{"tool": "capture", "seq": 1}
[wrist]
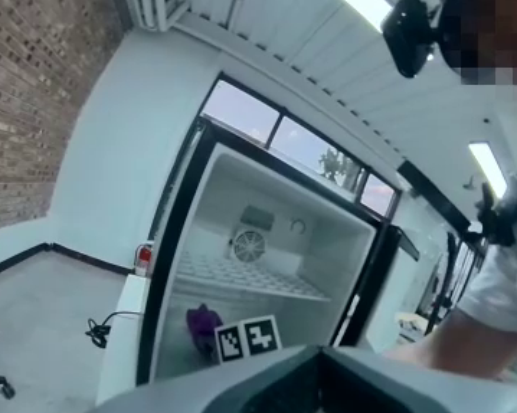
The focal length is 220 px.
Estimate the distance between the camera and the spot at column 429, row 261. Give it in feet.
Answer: around 9.0 feet
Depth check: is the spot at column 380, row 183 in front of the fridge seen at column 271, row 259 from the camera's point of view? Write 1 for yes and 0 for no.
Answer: 0
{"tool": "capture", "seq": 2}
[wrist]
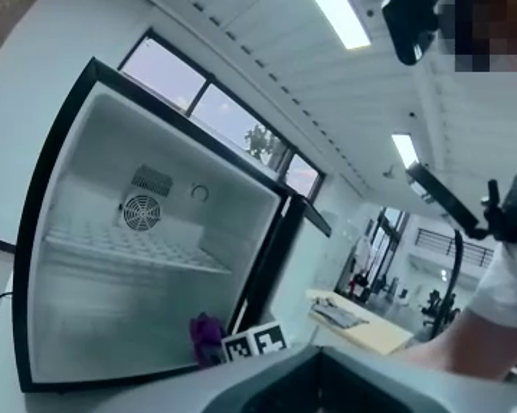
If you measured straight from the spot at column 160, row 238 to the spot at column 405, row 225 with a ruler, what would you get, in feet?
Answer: around 15.5 feet
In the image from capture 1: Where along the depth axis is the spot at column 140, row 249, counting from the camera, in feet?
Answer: around 7.2 feet
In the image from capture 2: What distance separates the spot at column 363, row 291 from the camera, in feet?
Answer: around 12.3 feet
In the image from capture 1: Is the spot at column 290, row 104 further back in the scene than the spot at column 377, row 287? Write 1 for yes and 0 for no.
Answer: 1
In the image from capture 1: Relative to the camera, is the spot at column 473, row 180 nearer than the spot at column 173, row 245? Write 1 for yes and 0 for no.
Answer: 0
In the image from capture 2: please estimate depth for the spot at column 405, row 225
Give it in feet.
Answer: around 12.7 feet
